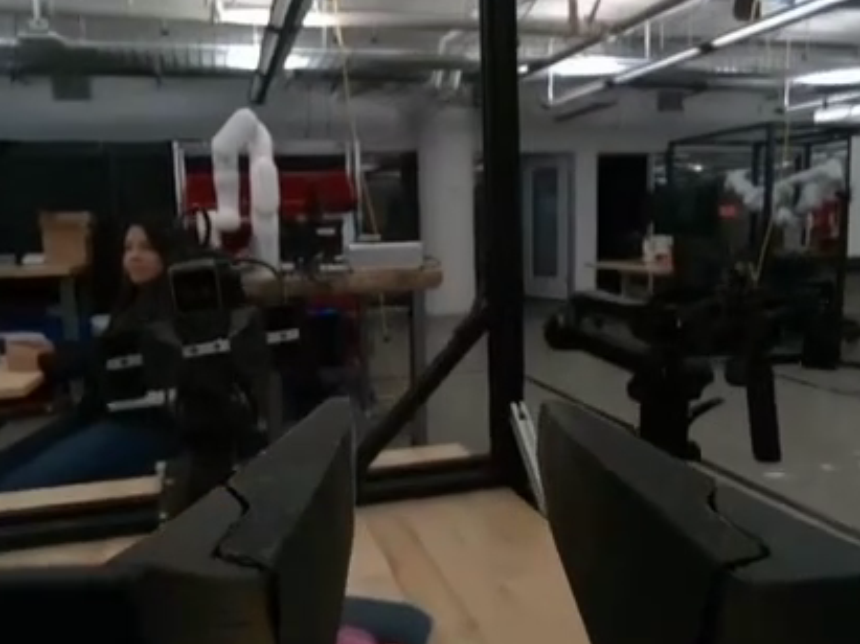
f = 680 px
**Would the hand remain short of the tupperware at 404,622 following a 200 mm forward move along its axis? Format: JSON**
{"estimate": true}

